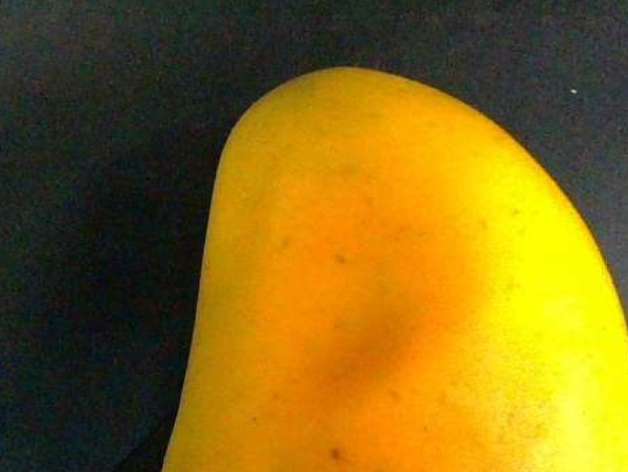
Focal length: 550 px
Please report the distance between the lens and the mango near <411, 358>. roughly 58 millimeters
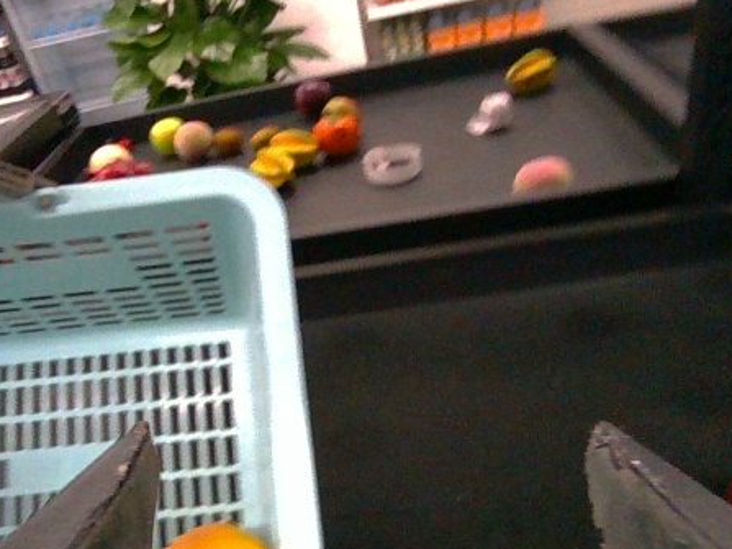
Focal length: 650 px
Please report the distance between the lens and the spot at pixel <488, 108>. roughly 1215 millimeters
